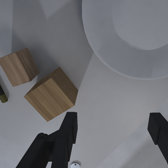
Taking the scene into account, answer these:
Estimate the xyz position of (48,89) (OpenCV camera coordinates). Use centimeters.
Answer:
(-4.6, 0.7, 20.8)

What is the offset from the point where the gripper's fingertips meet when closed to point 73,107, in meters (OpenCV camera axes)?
(-0.045, 0.004, 0.122)

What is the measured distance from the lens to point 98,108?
0.886ft

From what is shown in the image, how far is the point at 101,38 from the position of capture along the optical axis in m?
0.211

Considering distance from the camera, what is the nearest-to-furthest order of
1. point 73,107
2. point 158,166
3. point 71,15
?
point 71,15 → point 73,107 → point 158,166

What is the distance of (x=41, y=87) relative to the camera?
20.8 centimetres

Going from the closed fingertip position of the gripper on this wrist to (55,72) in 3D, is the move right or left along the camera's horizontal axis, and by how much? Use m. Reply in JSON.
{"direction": "left", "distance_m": 0.068}

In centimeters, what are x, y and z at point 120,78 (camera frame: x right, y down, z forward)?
(5.8, -0.9, 24.6)

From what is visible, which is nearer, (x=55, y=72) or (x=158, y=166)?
(x=55, y=72)

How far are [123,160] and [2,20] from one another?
1.053 feet

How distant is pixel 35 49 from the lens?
0.783ft

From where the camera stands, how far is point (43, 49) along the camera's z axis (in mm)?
237

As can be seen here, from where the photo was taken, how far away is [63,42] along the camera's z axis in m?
0.231

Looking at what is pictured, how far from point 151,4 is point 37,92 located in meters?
0.186

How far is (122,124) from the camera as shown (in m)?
0.279

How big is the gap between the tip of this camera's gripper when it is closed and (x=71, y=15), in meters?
0.152

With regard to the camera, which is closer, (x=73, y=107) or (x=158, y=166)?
(x=73, y=107)

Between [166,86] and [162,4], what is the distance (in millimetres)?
121

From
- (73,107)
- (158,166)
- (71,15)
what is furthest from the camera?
(158,166)

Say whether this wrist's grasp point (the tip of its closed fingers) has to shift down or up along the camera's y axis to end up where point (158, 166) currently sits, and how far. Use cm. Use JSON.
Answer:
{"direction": "down", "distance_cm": 13.3}

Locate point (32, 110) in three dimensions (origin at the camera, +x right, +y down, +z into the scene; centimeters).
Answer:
(-9.0, 4.7, 28.1)

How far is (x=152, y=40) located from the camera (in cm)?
21.6

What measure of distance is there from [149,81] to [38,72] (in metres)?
0.174

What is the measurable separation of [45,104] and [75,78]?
0.063 meters

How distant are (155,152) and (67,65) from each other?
0.779 ft

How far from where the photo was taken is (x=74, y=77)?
251mm
